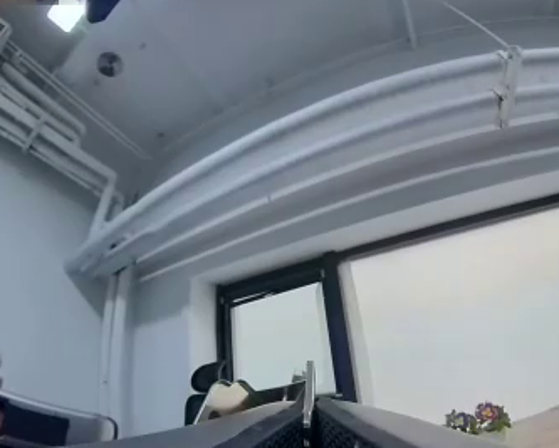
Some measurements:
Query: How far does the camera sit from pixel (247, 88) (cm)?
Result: 217.2 centimetres.
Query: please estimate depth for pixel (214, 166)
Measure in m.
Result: 1.204 metres.
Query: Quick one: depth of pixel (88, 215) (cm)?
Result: 223.5 centimetres.
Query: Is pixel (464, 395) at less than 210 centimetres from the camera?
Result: Yes.
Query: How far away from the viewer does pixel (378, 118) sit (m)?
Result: 1.062 metres.
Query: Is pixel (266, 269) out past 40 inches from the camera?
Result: Yes.
